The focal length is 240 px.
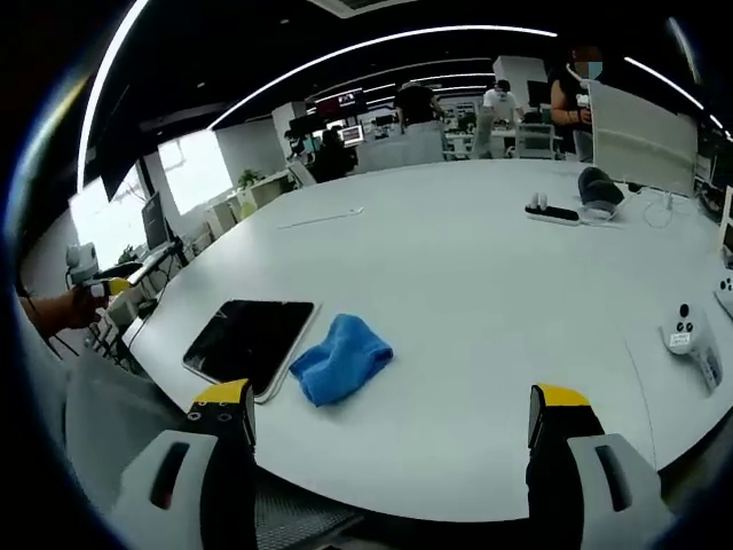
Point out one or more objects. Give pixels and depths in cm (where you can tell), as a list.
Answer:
- table (482, 331): 23.7 cm
- cleaning cloth (340, 359): 21.8 cm
- mirror (249, 342)

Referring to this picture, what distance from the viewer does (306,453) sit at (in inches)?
6.58

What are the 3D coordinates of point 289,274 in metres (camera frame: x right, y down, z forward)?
(-0.170, -0.010, 0.436)

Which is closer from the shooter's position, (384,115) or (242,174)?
(242,174)

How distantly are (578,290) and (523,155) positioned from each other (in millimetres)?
2783

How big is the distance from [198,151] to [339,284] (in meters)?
5.651

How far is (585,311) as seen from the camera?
210 mm

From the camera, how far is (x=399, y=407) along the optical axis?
0.632 ft

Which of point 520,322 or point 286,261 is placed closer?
point 520,322

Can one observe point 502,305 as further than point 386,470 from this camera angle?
Yes

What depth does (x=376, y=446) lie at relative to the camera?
16.6 centimetres

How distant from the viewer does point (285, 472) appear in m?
0.151

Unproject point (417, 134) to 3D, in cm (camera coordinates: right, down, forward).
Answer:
(19.5, -73.9, 106.3)

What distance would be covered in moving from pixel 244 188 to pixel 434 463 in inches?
190.28

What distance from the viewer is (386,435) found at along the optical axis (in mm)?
173

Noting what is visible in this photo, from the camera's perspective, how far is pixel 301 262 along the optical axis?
1.509ft

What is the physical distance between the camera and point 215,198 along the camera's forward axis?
4.084 metres

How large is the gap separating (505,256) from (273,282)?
1.330ft
